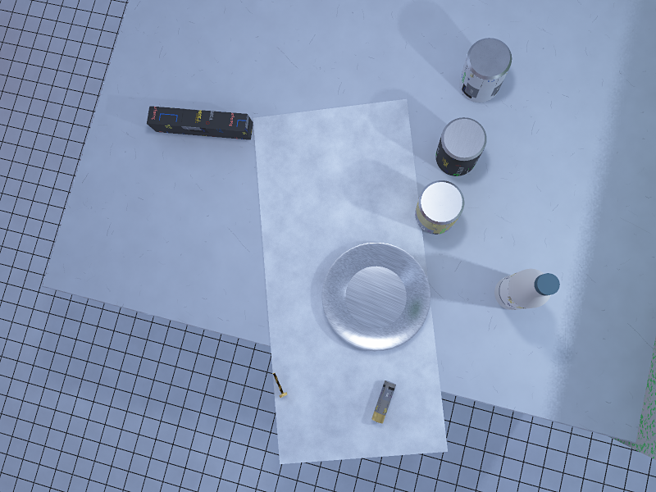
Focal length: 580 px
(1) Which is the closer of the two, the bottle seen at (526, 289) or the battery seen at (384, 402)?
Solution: the bottle
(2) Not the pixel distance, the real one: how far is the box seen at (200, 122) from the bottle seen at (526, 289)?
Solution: around 25.1in
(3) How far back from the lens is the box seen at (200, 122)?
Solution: around 42.2in
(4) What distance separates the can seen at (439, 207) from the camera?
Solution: around 37.3in
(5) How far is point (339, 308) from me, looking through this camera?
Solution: around 41.0in
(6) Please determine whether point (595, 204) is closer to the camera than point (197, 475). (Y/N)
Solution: Y
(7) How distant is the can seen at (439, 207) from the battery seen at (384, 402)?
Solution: around 13.6in
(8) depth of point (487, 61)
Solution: around 38.3in
